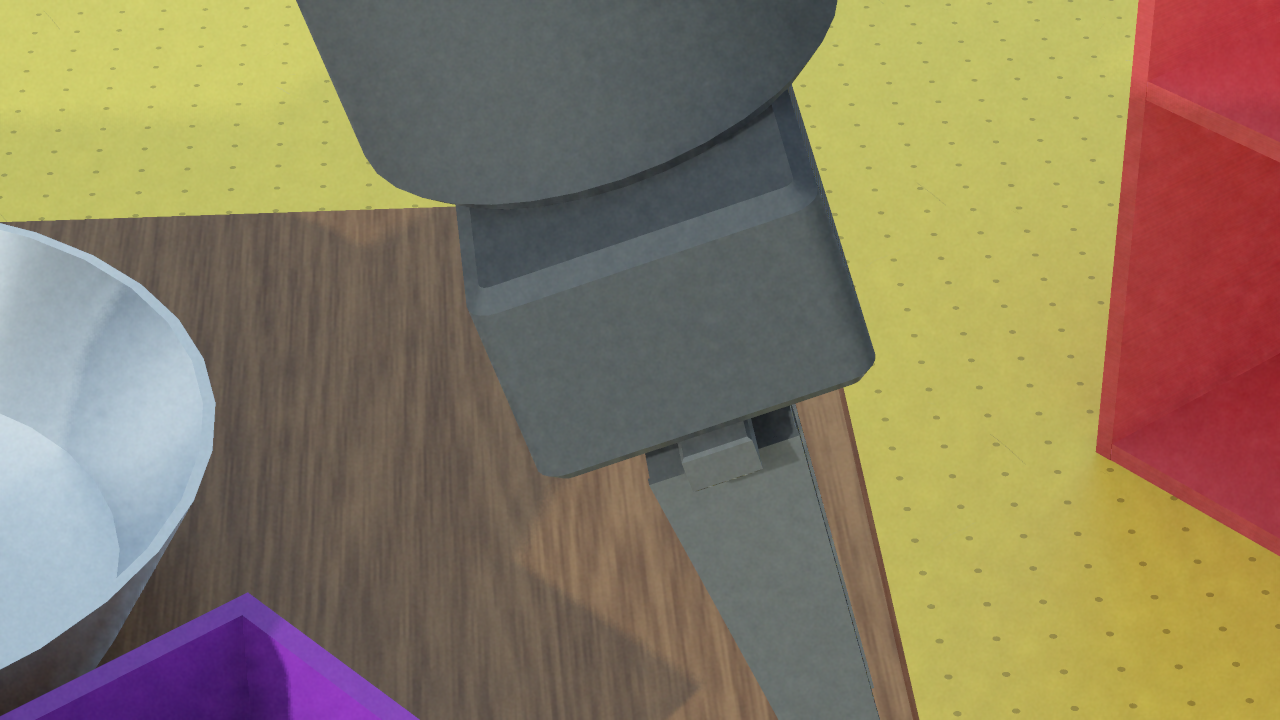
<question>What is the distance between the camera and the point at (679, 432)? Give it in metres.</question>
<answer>0.41</answer>
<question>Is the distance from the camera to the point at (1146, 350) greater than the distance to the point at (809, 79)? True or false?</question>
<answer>false</answer>
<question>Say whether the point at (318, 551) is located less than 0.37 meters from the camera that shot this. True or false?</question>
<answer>false</answer>
